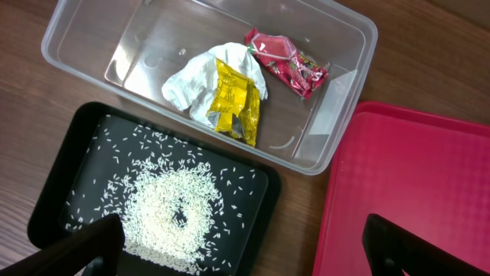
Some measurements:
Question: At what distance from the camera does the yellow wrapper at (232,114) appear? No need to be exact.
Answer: 31 cm

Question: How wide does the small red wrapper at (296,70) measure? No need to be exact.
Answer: 5 cm

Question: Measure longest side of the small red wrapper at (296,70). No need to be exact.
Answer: 12 cm

